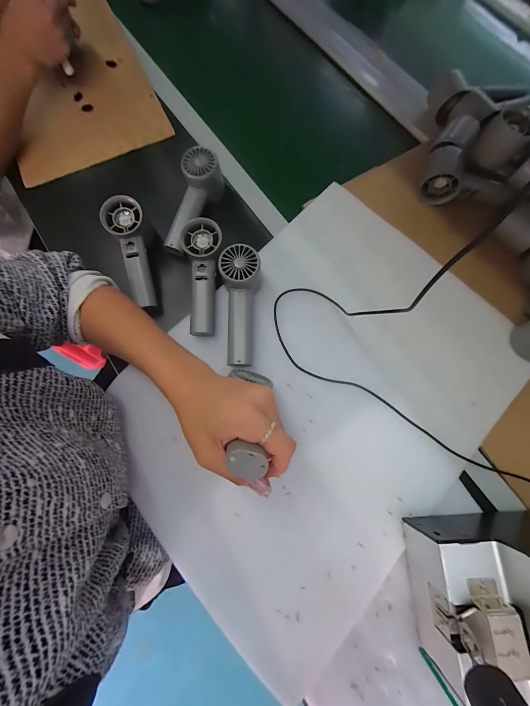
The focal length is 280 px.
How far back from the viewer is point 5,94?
0.503 m

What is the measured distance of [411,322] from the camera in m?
0.387

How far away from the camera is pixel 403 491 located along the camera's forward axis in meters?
0.340

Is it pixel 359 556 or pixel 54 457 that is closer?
pixel 54 457

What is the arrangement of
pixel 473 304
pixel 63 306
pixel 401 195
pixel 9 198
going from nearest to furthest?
pixel 63 306 → pixel 473 304 → pixel 401 195 → pixel 9 198

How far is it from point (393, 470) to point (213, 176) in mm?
480

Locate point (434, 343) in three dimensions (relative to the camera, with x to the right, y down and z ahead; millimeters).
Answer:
(230, -13, 386)

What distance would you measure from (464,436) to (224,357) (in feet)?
1.080

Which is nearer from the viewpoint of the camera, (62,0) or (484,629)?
(484,629)

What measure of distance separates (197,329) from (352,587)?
0.352 metres

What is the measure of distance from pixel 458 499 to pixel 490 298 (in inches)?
11.77

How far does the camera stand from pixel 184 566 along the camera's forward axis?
0.327 m

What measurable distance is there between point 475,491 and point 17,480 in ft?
1.509

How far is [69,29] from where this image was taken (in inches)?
20.27

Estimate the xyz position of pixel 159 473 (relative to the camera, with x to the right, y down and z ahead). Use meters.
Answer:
(-0.133, 0.152, 0.358)

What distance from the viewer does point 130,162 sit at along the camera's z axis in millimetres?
505

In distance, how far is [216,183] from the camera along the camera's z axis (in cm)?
45.0

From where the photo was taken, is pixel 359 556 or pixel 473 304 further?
pixel 473 304

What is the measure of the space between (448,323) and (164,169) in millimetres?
552

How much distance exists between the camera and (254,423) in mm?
225

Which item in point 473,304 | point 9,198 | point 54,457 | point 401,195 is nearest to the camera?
point 54,457

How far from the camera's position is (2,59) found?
481mm

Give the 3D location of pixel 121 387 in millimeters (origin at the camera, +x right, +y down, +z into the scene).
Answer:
(-196, 48, 389)
